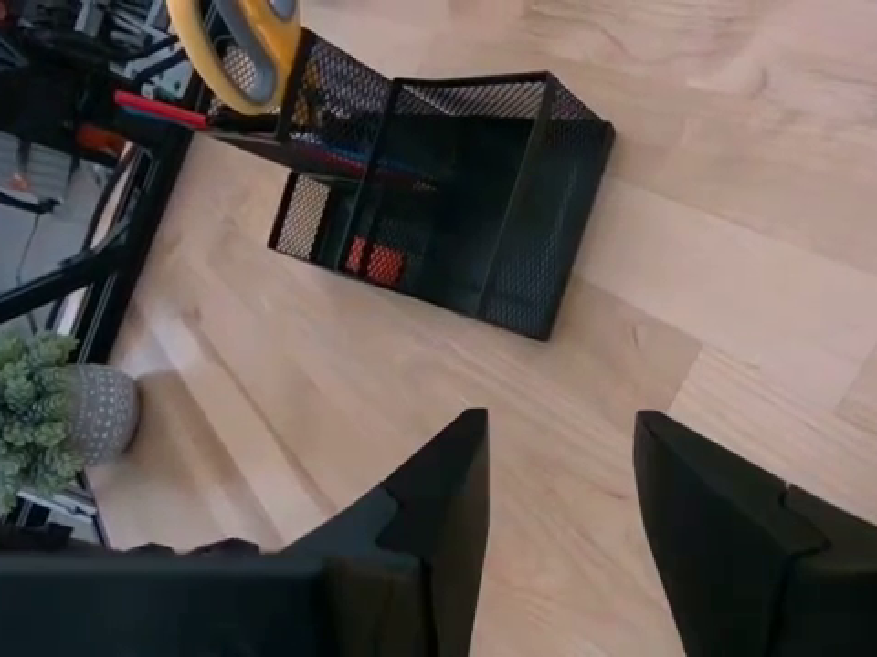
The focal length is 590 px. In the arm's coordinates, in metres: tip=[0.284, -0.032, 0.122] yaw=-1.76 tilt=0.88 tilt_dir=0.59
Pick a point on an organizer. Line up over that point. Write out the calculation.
Organizer: at (448, 166)
Where the gripper would land: (774, 445)
Offset right in the image ≈ -0.155 m
Offset up in the image ≈ 0.157 m
Image right, in the arm's axes = (cos(yaw), sin(yaw)) = (cos(-1.76), sin(-1.76)) = (-0.188, -0.982)
Image up, in the arm's axes = (-sin(yaw), cos(yaw)) = (0.982, -0.188)
Move = offset right * image right + offset up * image up = -0.155 * (-0.188, -0.982) + 0.157 * (0.982, -0.188) = (0.183, 0.123) m
Target = tip + move = (0.284, -0.032) + (0.183, 0.123) = (0.467, 0.091) m
Length of the move = sqrt(0.183^2 + 0.123^2) = 0.220 m
Already lined up (within 0.02 m)? 0.220 >= 0.02, so no
